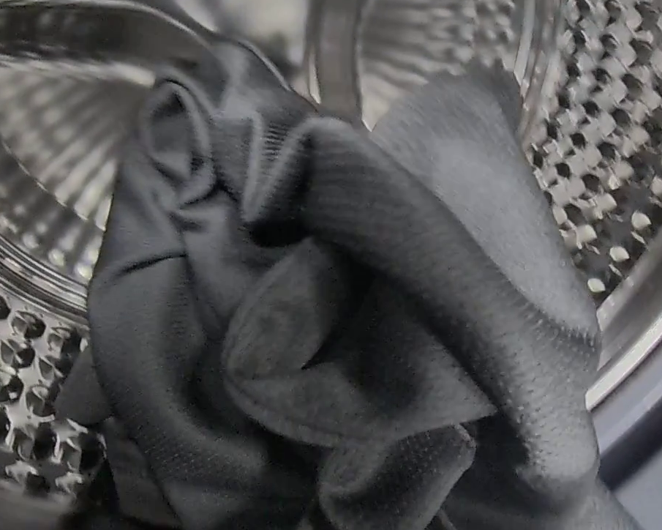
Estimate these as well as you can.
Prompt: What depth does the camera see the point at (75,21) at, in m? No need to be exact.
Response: The point at (75,21) sits about 0.17 m away.

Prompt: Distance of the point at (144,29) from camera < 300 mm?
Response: yes

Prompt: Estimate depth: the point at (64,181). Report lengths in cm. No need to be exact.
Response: The camera is 23 cm from the point at (64,181).

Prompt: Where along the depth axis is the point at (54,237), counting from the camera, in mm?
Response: Roughly 237 mm.

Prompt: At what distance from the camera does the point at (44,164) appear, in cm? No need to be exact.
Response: Roughly 22 cm.

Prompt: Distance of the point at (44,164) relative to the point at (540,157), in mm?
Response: Somewhere around 363 mm.

